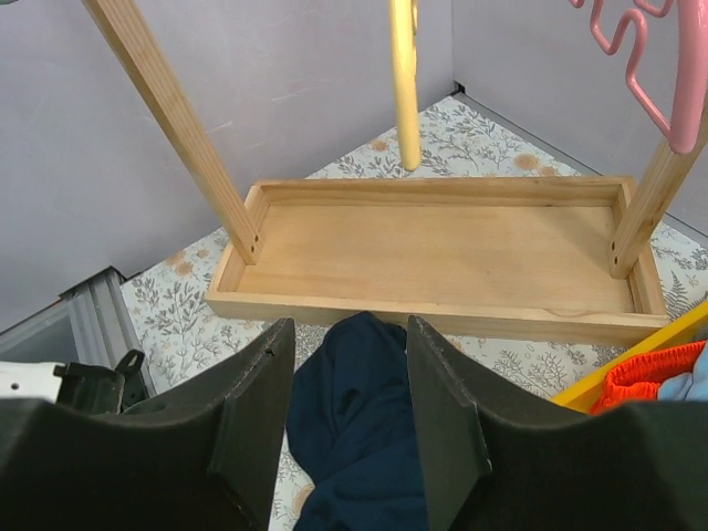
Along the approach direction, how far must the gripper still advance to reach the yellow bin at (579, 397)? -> 100 millimeters in the pointing direction.
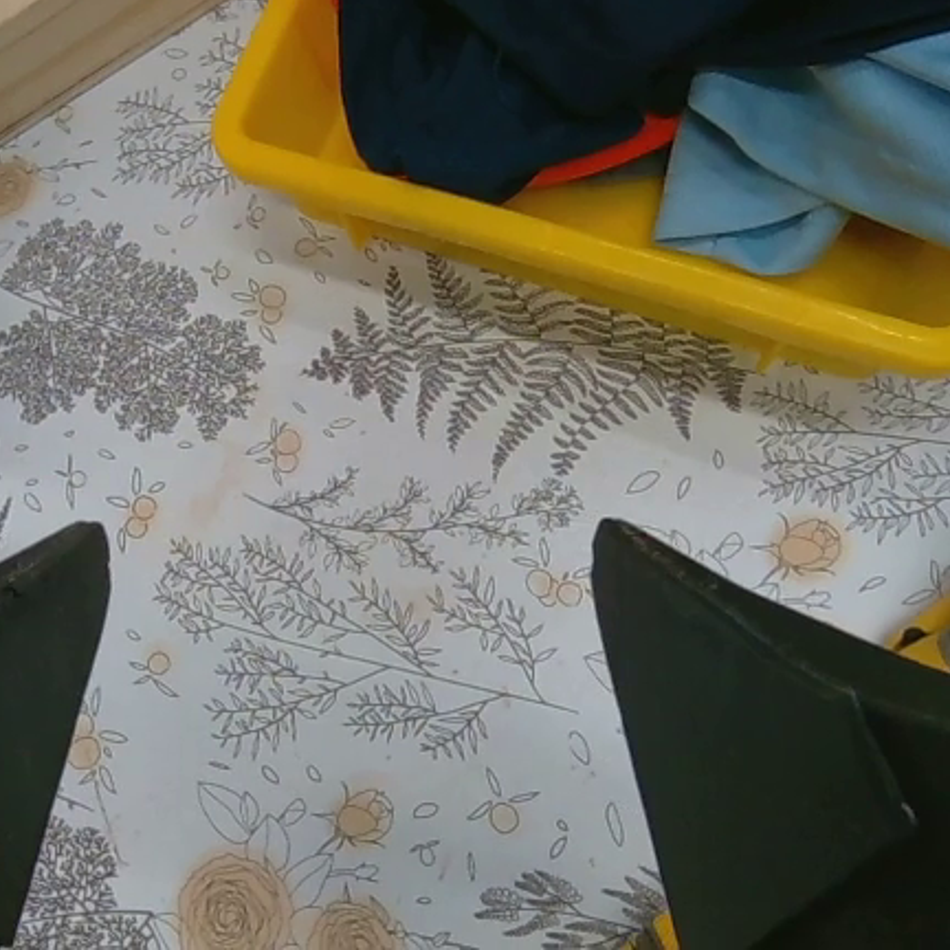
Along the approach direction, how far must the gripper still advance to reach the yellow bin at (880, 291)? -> 133 millimeters in the pointing direction.
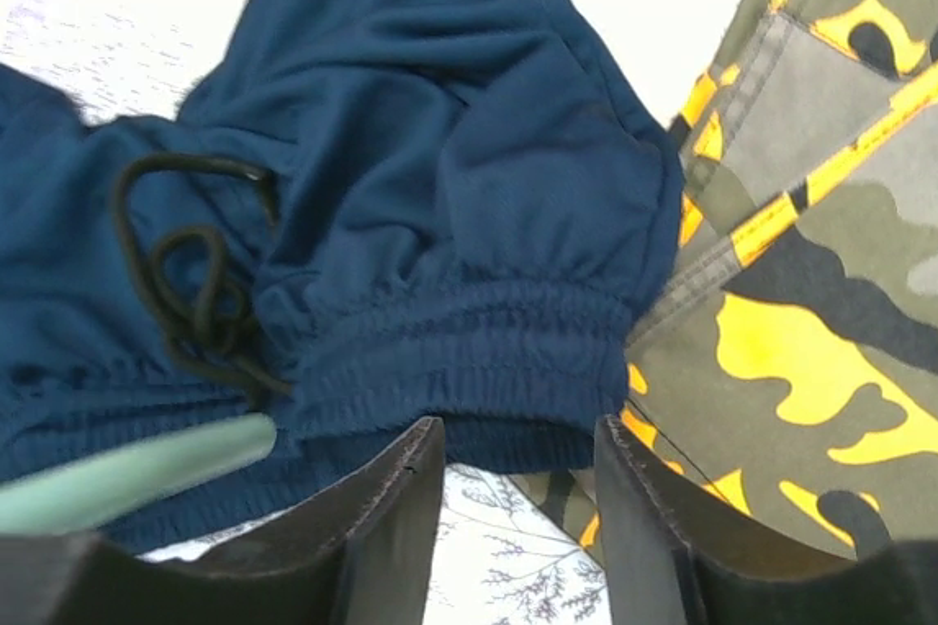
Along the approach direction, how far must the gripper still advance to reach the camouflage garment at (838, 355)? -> 52 millimeters in the pointing direction.
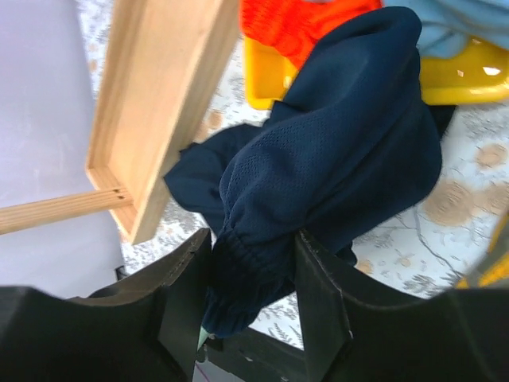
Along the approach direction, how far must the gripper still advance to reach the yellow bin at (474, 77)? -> 163 millimeters in the pointing direction.
